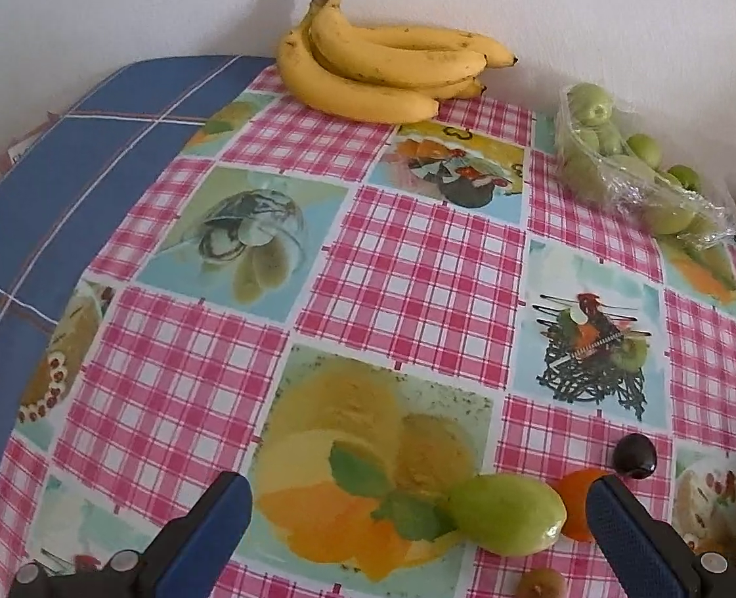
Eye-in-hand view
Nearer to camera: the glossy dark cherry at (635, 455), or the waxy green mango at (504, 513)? the waxy green mango
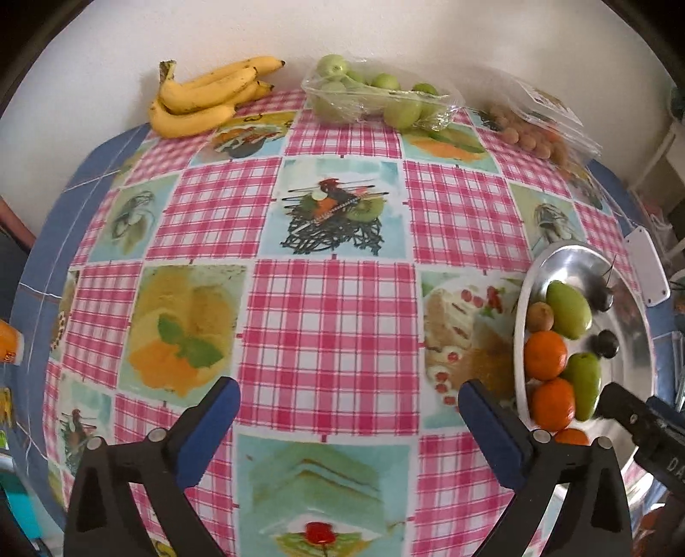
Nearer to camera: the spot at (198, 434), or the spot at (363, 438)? the spot at (198, 434)
